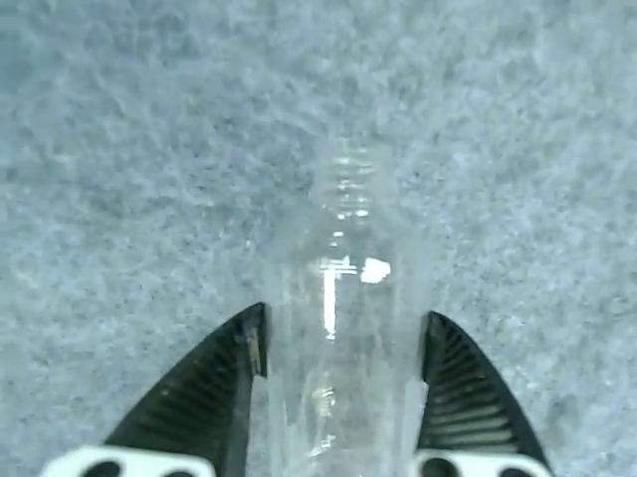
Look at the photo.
Determine the distance from the surface at 161,261 to the surface at 401,151. I need it in centimeters. Number only.
Answer:
7.4
How much distance lies between the surface at 496,350 and the surface at 180,386, point to point? I need it in centimeters. Number only.
Answer:
9.6
Estimate the distance from the camera to the surface at 401,151. I need it in centimeters. Number only.
Answer:
11.8
Report the depth value at the surface at 496,350. I need it in centimeters. Number only.
Answer:
14.1
what is distance of the surface at 161,261 to the camera
I need it in centimeters. Number only.
Answer:
12.9
What's the depth of the surface at 180,386 in this frame? I need it in centimeters. Number only.
Answer:
9.1
How far is the surface at 454,238 located from the surface at 386,332? I need it in centimeters. Number only.
Answer:
3.3
